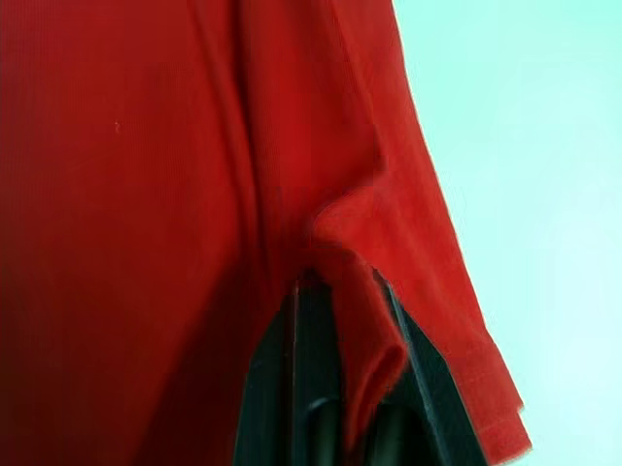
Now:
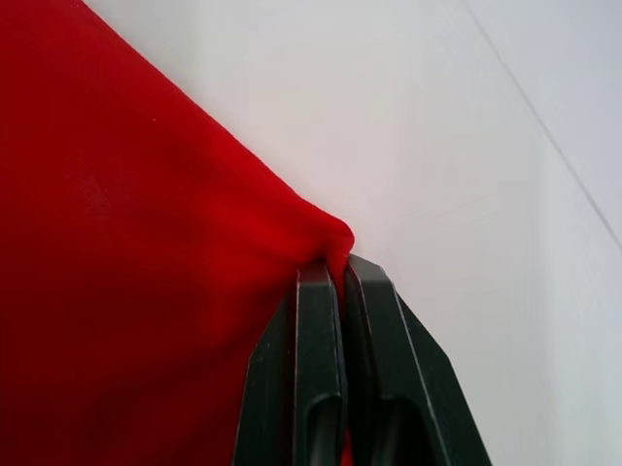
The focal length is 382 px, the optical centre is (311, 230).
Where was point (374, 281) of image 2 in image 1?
on the gripper
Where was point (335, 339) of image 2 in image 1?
on the gripper
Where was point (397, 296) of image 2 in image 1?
on the gripper
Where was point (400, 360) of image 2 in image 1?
on the gripper
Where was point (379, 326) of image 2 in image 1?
on the gripper
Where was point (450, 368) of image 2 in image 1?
on the gripper
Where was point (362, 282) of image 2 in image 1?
on the gripper
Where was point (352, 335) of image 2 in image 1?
on the gripper
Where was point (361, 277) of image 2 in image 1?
on the gripper
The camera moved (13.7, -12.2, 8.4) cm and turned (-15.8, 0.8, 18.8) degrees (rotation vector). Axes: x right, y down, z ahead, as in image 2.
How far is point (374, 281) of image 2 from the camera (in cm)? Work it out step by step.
In image 1: it moves with the camera, so can't triangulate
Depth by eye ≈ 7.4 cm
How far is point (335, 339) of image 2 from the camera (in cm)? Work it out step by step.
In image 1: it moves with the camera, so can't triangulate
Depth by eye ≈ 6.4 cm
